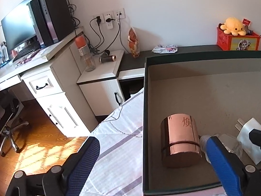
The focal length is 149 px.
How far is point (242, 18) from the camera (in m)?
0.983
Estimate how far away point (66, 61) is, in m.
0.820
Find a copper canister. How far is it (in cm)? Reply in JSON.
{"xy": [180, 143], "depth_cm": 14.7}
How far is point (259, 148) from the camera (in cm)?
13.2
